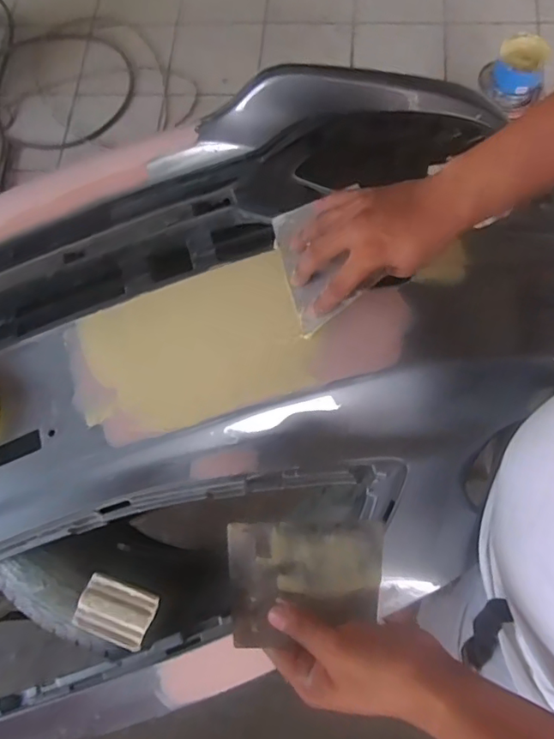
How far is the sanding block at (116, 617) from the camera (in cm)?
49.9
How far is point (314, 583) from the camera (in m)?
0.408
